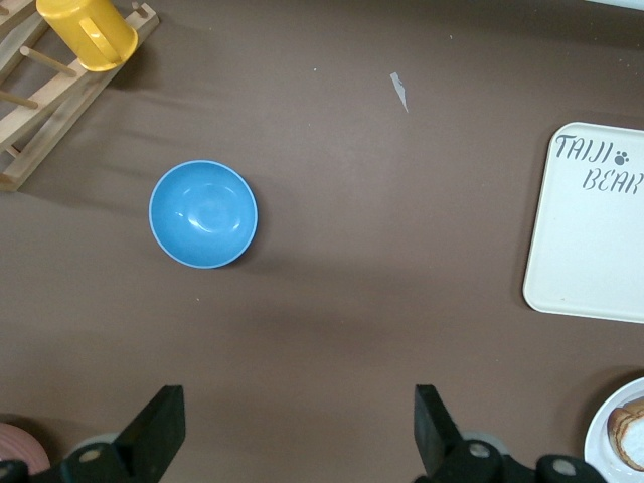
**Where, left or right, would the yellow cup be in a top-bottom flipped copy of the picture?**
left

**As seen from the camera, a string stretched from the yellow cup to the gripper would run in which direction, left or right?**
right

